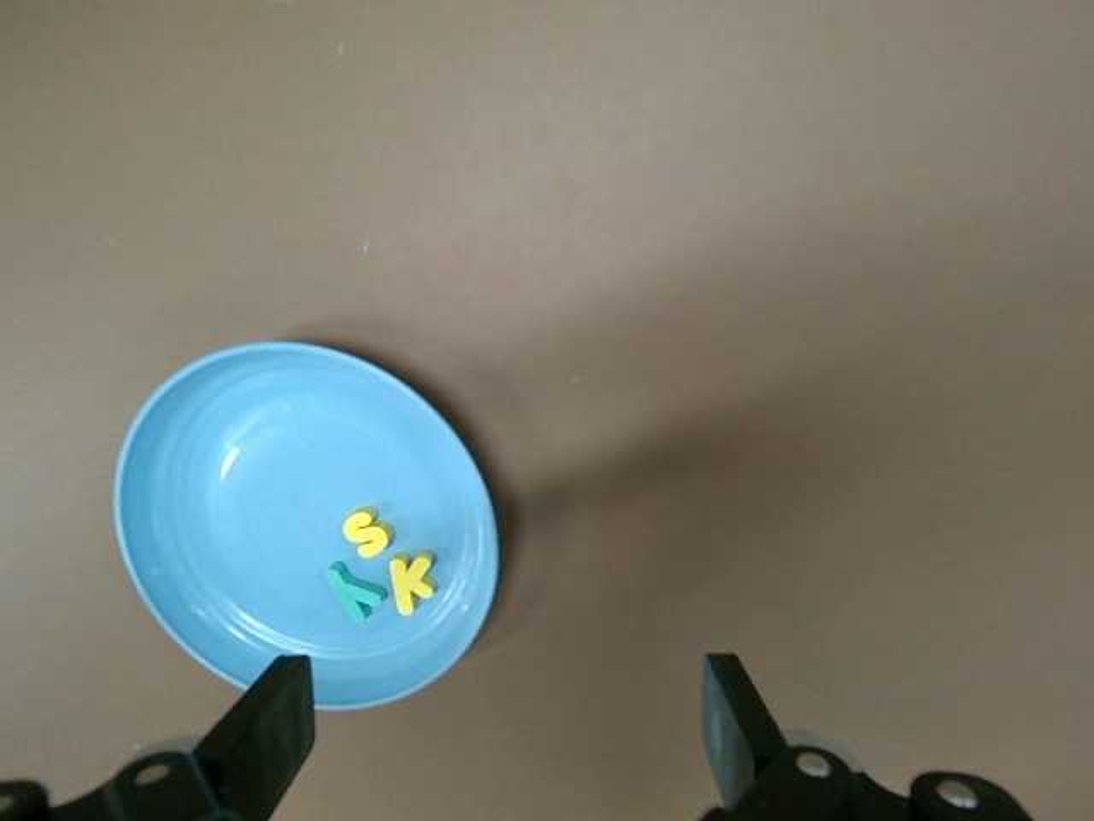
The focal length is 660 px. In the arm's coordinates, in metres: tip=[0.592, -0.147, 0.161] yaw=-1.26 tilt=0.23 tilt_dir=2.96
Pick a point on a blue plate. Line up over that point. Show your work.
Blue plate: pixel (207, 515)
Spot straight below the gripper: (567, 447)
Offset right in the picture ≈ -0.190 m
Offset up in the picture ≈ -0.039 m
Picture right, in the arm's axes = (cos(yaw), sin(yaw)) = (cos(-1.26), sin(-1.26)) = (0.306, -0.952)
Picture up, in the arm's axes = (-sin(yaw), cos(yaw)) = (0.952, 0.306)
Move = offset right × picture right + offset up × picture up = -0.190 × (0.306, -0.952) + (-0.039) × (0.952, 0.306) = (-0.095, 0.169) m
New position = tip + move = (0.592, -0.147) + (-0.095, 0.169) = (0.497, 0.022) m
Length of the move = √((-0.095)² + 0.169²) = 0.194 m
Lined up to begin with (within 0.02 m)? 0.194 ≥ 0.02, so no
